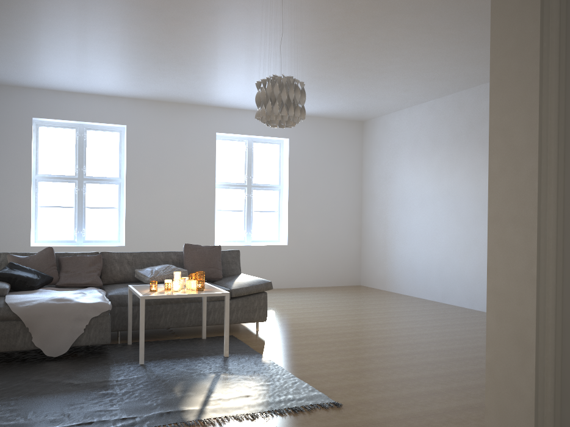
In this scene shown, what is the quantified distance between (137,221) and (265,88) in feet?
15.0

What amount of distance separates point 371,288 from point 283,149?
269 centimetres

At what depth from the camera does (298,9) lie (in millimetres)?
4421

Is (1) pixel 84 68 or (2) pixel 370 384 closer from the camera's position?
(2) pixel 370 384

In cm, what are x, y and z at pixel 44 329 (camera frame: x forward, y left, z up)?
(399, 177, -86)

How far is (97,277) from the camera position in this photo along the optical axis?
5.11 metres

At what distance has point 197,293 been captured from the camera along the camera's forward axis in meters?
4.11

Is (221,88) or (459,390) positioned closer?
(459,390)

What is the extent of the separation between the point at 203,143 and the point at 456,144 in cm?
363

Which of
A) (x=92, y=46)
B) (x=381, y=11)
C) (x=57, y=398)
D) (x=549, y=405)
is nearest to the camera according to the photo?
(x=549, y=405)

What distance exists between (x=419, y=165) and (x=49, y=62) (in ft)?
16.3

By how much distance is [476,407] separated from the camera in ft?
10.2

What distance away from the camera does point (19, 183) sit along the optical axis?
282 inches

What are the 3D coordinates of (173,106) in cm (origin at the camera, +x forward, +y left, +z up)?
(798, 163, 157)

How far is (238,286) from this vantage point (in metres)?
5.14

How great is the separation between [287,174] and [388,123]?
1.79m

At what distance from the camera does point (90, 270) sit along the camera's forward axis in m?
5.17

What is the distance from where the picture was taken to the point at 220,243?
8442mm

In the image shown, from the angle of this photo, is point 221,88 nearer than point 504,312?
No

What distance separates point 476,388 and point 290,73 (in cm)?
414

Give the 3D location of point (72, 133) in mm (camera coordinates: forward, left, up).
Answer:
(7673, 2993, 1120)

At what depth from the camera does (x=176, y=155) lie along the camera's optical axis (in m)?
7.98

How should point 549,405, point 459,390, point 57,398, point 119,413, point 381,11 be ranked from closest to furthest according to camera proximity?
point 549,405 < point 119,413 < point 57,398 < point 459,390 < point 381,11
